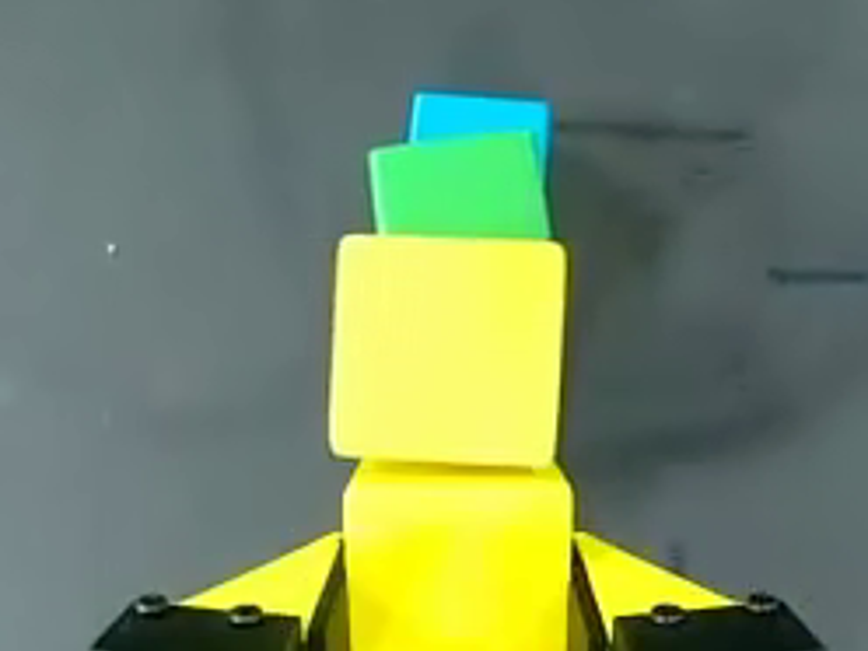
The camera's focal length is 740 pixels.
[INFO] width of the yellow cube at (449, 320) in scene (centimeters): 3.0
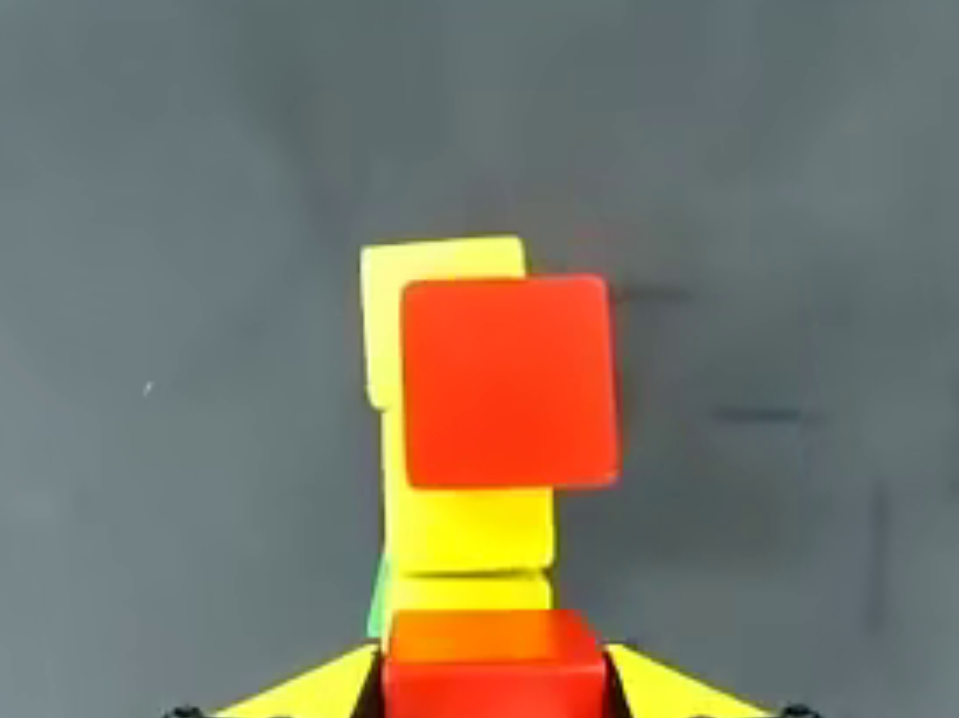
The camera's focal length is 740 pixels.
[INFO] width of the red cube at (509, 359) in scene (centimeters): 3.0
